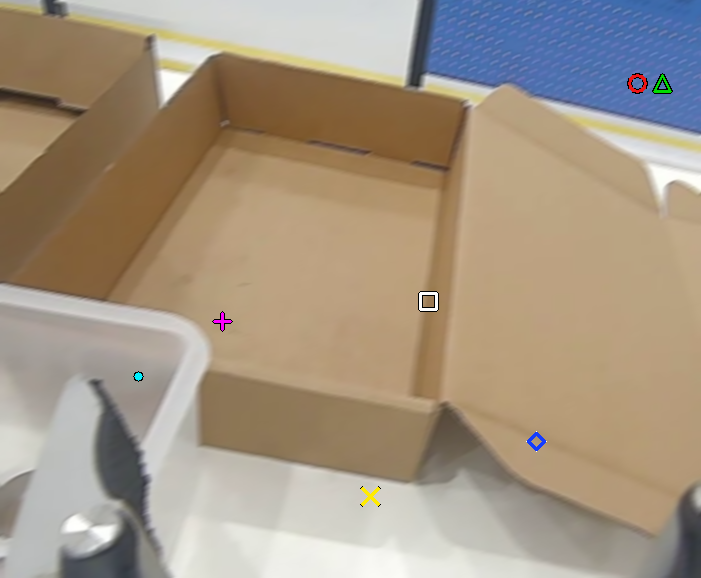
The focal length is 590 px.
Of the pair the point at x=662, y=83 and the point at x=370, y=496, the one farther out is the point at x=662, y=83.
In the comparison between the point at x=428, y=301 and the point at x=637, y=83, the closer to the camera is the point at x=428, y=301.
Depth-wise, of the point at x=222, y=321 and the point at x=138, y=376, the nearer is the point at x=138, y=376.
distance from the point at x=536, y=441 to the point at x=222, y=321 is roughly 20.6 cm
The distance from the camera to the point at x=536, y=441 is 26.3 cm.
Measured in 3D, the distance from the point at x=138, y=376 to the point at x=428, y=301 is 20.5 cm.
